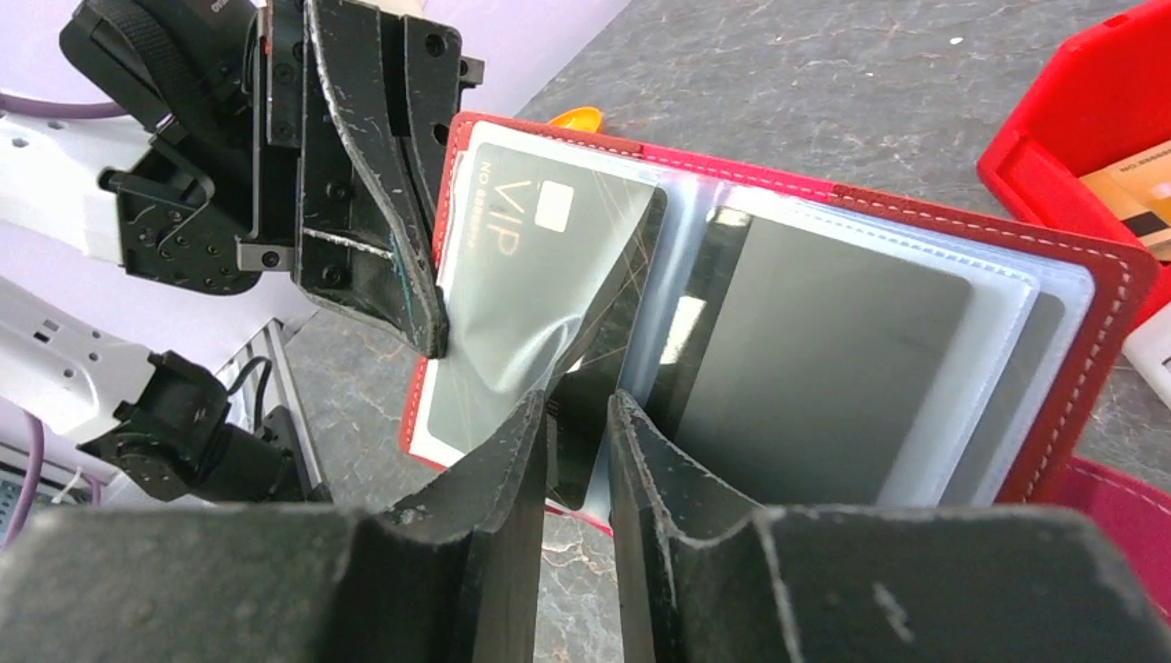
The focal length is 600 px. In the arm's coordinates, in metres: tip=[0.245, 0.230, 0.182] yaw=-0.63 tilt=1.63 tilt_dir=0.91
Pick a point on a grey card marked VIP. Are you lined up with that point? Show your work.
Grey card marked VIP: pixel (518, 276)
Spot straight below the gripper: (576, 400)
Gap right in the picture ~ -0.003 m
Gap up in the picture ~ 0.025 m
Picture right, in the arm's axes = (cos(yaw), sin(yaw)) = (cos(-0.63), sin(-0.63)) = (0.808, -0.589)
Picture up, in the arm's axes = (-sin(yaw), cos(yaw)) = (0.589, 0.808)
Move = gap right * picture right + gap up * picture up = -0.003 * (0.808, -0.589) + 0.025 * (0.589, 0.808) = (0.012, 0.022) m
New position = tip + move = (0.245, 0.230) + (0.012, 0.022) = (0.257, 0.252) m
Distance to move = sqrt(0.012**2 + 0.022**2) = 0.025 m
Lined up (within 0.02 m)? 0.025 >= 0.02, so no
